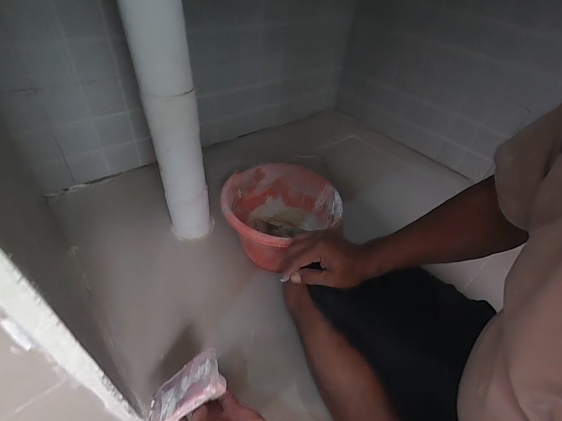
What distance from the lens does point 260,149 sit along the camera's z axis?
114.1 cm

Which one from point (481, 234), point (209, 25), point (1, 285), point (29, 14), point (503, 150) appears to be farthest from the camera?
point (209, 25)

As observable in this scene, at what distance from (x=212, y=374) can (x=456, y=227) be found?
39.6cm

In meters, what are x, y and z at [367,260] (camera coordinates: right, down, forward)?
(0.134, 0.077, 0.466)

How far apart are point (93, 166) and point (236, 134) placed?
0.497m

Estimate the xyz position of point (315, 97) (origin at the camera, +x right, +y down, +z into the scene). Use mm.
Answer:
(141, -455, 1218)

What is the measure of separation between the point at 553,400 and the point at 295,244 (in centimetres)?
34.2

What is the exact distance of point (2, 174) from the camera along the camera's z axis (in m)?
0.645

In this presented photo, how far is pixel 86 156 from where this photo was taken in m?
0.756

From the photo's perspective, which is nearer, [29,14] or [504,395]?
[504,395]

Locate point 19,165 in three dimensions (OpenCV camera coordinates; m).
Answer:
(-0.571, -0.099, 0.661)

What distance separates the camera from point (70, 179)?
758 mm

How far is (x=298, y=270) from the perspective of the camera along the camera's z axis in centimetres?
48.7

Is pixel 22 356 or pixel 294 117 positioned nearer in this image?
pixel 22 356

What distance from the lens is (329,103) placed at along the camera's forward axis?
4.198 feet

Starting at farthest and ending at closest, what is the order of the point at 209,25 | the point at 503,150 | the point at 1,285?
the point at 209,25
the point at 503,150
the point at 1,285

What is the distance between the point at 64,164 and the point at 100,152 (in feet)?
0.272

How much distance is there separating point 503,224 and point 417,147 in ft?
2.420

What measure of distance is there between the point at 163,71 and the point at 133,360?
47.8 centimetres

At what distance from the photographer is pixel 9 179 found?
0.655 m

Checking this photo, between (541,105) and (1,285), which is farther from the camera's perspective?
(541,105)

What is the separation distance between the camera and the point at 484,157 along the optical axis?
973mm

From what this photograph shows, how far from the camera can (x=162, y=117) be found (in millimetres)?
505
